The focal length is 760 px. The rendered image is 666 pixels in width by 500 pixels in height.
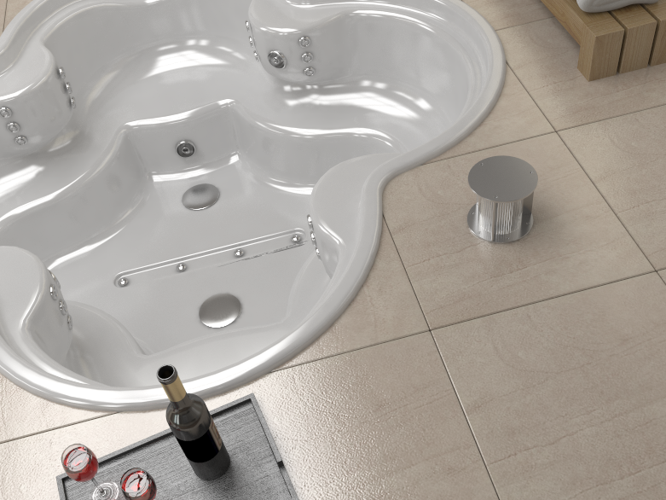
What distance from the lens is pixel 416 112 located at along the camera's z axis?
2.66m

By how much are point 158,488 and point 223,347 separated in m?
0.73

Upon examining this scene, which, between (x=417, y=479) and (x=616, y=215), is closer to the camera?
(x=417, y=479)

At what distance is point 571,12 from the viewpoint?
2066 millimetres

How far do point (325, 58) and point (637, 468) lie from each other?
1.76m

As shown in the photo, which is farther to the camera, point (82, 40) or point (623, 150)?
point (82, 40)

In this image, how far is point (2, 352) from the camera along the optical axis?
5.36 ft

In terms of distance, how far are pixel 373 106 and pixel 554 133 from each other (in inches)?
36.3

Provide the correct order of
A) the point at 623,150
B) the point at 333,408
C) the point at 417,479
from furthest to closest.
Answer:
the point at 623,150 > the point at 333,408 > the point at 417,479

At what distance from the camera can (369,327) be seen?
159 cm

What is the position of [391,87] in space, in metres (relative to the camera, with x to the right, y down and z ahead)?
(0.21, -0.58, 2.71)

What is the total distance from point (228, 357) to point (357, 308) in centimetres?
58

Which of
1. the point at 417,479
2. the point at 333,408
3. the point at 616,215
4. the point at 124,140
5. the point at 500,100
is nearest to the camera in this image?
the point at 417,479

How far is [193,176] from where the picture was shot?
2989mm

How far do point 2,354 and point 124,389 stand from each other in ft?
1.03

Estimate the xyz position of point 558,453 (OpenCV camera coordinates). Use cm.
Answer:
(40, 36, 135)

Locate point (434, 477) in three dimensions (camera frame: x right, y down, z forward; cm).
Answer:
(18, 41, 135)

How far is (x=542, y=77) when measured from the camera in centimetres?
211

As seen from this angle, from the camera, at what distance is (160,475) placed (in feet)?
4.59

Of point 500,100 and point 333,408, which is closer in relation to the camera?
point 333,408

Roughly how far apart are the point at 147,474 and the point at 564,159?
1232mm

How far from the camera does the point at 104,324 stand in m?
2.20

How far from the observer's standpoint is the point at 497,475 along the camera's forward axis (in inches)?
52.6
